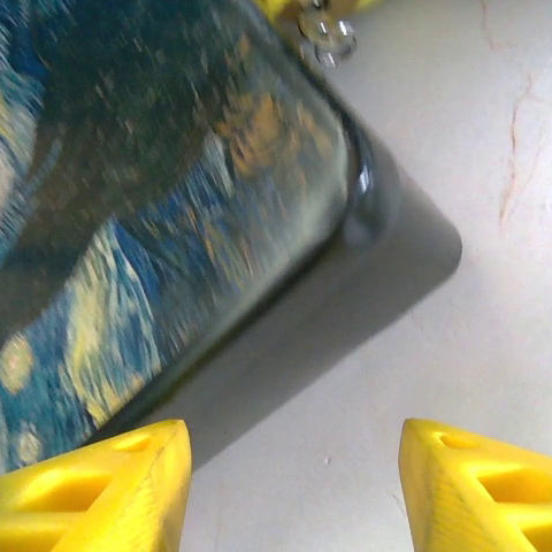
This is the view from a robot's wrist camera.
Q: Does the painted box located at column 148, row 207 lie left or right of the jaws?
A: left
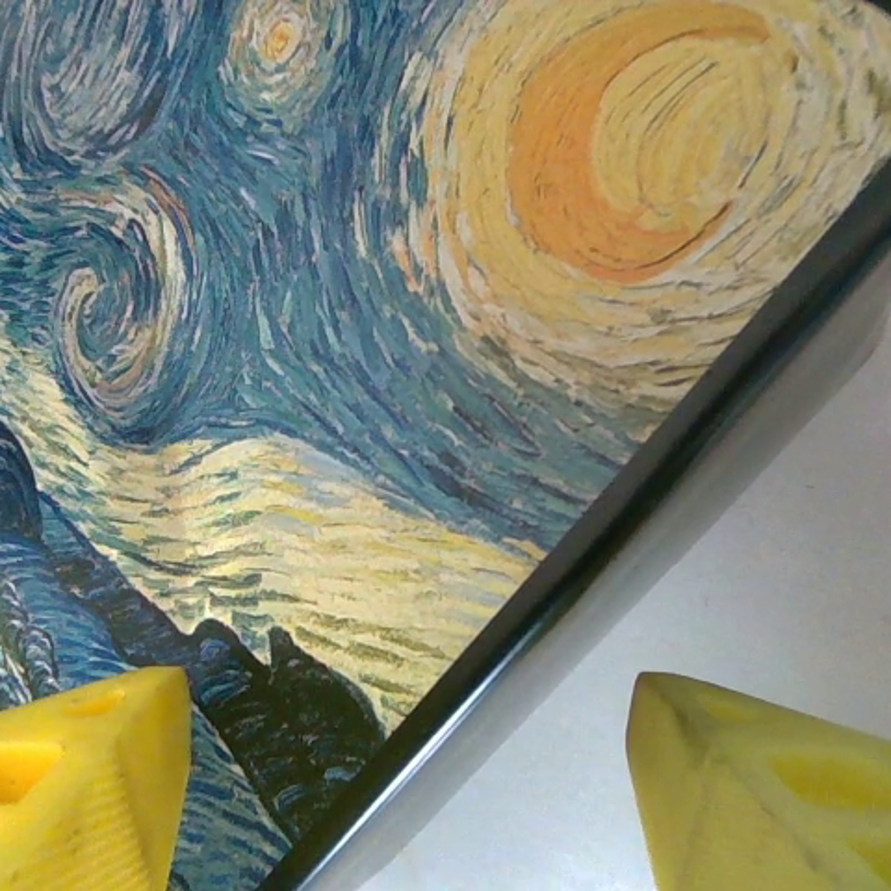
Q: Does the painted box located at column 277, row 372 lie left or right of the jaws?
A: left
